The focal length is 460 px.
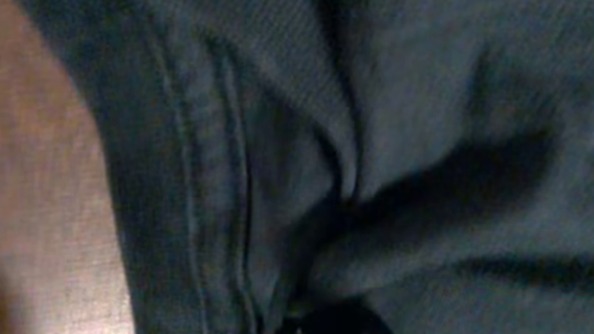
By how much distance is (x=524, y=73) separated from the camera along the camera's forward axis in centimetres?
9.4

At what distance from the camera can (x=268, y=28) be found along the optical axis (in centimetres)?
8.6

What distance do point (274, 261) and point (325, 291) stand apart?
0.013m

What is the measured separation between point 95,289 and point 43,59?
4.6 cm

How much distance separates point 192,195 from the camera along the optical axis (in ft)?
0.306

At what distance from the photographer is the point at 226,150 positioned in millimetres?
92

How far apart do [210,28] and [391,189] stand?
0.048m

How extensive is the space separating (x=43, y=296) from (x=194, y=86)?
2.11 inches

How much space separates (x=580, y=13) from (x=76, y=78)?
10.0 centimetres

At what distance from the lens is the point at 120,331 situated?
9.9 centimetres

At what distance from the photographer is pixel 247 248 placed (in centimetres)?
9.6

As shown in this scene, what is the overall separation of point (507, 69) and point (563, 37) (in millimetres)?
14

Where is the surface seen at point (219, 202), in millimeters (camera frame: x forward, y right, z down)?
(94, -15, 7)

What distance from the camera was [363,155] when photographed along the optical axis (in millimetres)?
94

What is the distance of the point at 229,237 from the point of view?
95 mm

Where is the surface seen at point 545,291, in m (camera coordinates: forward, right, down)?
(0.104, 0.060, 0.030)

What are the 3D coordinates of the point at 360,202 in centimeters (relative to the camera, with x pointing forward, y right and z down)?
(9.7, 1.4, 0.8)

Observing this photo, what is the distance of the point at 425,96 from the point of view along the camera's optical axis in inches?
3.66
